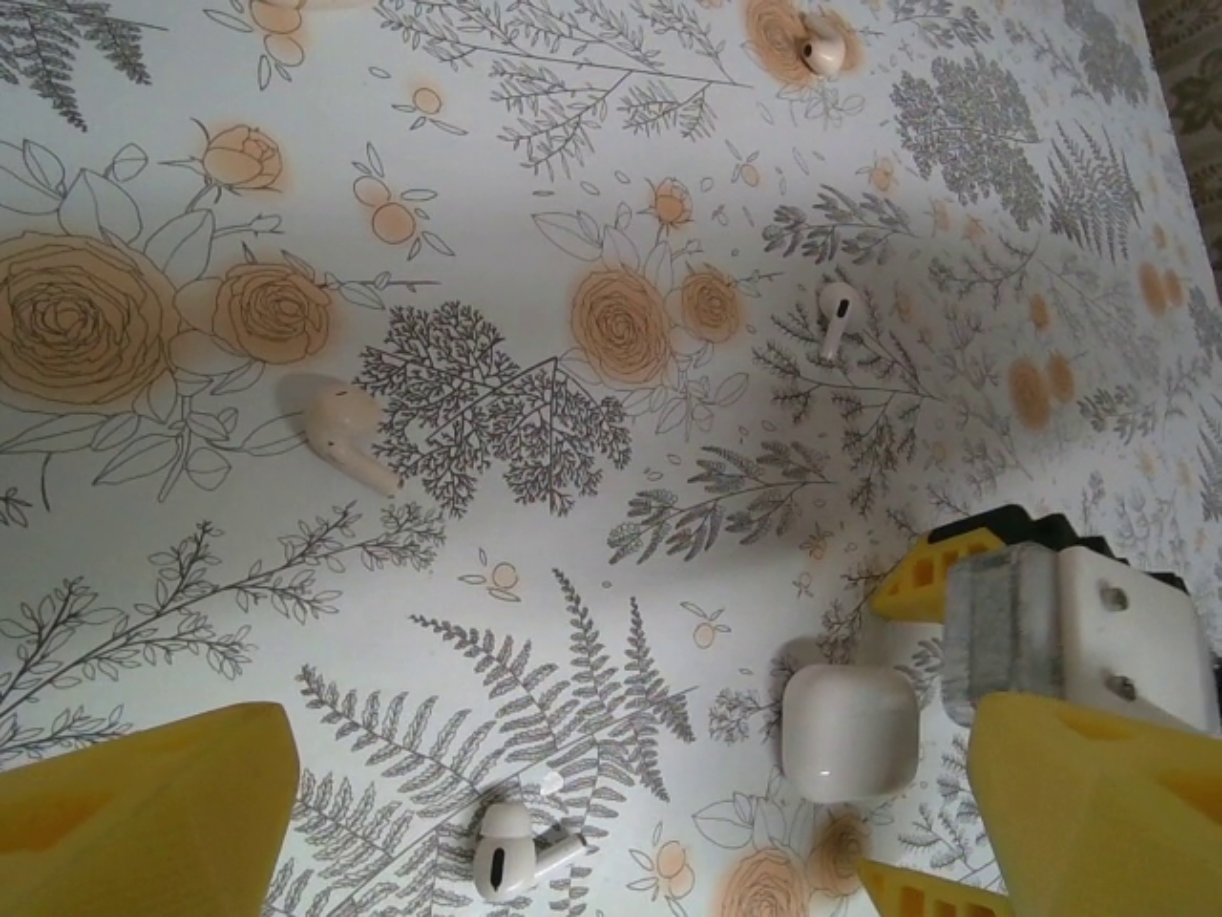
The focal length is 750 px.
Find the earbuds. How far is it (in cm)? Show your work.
Position in the image: (520, 849)
Edges: (490, 803), (537, 875)
Span in pixels = √((537 - 490)² + (875 - 803)²) = 86 px
Real span ≈ 2.1 cm
Distance = focal length × real span / span in pixels = 750 × 2.1 / 86 = 18.3 cm
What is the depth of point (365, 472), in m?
0.186
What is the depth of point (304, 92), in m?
0.198
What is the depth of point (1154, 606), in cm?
17.2
